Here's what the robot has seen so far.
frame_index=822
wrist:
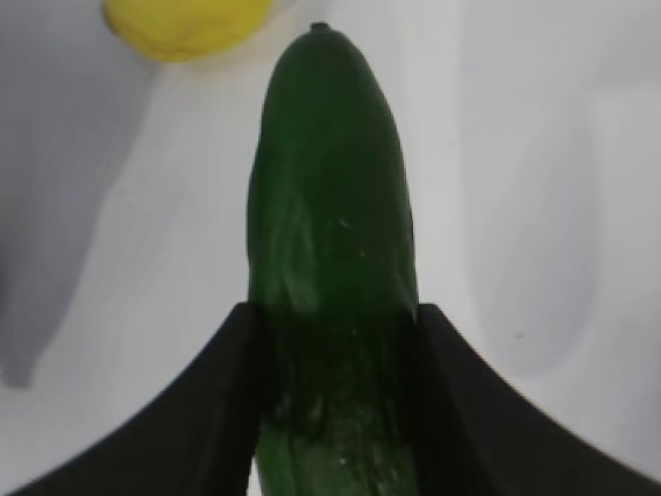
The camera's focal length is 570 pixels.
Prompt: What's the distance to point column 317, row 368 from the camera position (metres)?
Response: 0.104

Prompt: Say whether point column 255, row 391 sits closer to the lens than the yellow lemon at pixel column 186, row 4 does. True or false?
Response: True

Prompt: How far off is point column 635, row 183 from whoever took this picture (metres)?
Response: 0.240

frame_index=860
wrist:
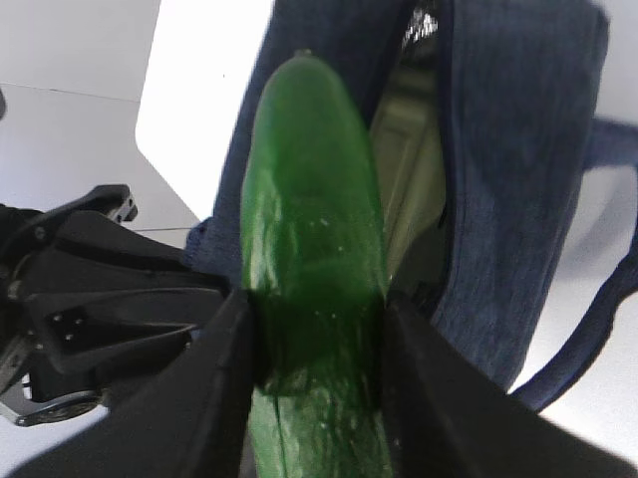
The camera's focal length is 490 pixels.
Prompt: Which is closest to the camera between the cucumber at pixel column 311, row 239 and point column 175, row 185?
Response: cucumber at pixel column 311, row 239

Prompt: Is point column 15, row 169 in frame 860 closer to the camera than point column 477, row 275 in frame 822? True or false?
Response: False

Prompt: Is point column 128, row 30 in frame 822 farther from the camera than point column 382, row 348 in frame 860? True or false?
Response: True

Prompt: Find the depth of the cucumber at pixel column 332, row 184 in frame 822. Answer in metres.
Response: 0.104

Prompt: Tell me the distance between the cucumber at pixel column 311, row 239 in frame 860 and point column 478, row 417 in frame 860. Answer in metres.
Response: 0.048

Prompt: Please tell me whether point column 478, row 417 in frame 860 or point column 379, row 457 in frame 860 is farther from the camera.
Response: point column 379, row 457 in frame 860

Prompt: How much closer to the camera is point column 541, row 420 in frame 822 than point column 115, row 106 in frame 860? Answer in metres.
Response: 1.209

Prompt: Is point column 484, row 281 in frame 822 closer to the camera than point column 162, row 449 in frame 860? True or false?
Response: False

